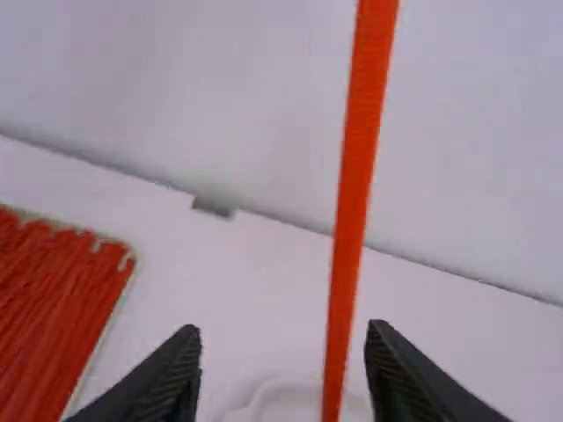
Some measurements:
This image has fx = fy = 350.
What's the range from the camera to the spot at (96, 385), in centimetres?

33.7 centimetres

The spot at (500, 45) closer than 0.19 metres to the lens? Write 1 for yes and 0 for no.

0

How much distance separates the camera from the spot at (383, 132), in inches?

18.1 inches

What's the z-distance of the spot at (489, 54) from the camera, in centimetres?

38.3 centimetres

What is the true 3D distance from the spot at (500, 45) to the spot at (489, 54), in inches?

0.5 inches

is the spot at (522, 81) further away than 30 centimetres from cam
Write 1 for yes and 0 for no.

1

